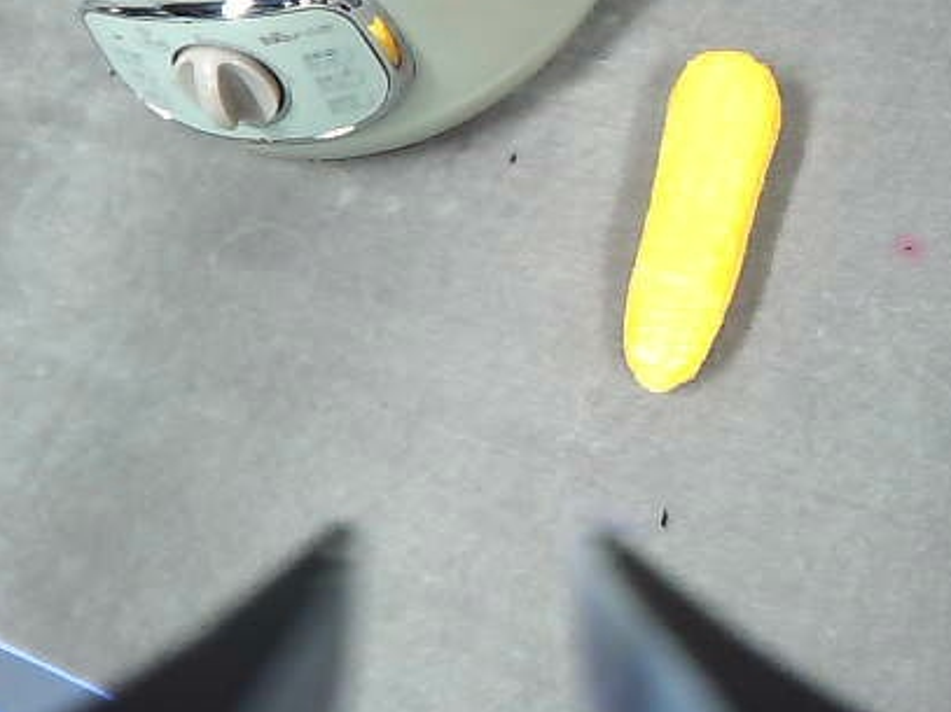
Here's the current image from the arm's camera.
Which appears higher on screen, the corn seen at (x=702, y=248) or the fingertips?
The corn seen at (x=702, y=248)

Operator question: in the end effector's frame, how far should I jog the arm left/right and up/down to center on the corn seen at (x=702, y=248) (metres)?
0.078 metres right, 0.031 metres down

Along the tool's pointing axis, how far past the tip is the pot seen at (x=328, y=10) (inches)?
9.9 inches

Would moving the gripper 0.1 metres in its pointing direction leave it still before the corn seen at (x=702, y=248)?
Yes

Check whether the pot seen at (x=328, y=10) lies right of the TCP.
No

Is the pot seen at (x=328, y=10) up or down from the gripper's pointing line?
Up

